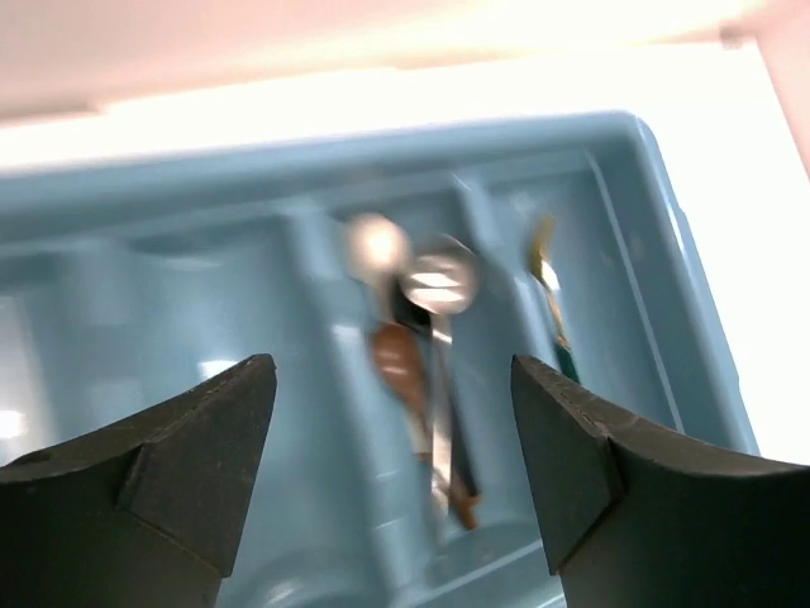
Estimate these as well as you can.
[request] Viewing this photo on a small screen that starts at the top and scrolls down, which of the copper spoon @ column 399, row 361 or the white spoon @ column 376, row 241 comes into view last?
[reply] The copper spoon.
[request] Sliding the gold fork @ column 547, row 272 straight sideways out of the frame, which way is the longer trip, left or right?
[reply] Left.
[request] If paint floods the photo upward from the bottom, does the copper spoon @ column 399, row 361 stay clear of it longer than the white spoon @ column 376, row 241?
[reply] No.
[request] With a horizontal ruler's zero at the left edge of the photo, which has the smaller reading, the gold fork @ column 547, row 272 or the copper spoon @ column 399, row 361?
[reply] The copper spoon.
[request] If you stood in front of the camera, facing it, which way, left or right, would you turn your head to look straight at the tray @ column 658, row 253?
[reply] Left.
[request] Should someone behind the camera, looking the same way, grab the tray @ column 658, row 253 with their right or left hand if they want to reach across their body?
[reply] Left.
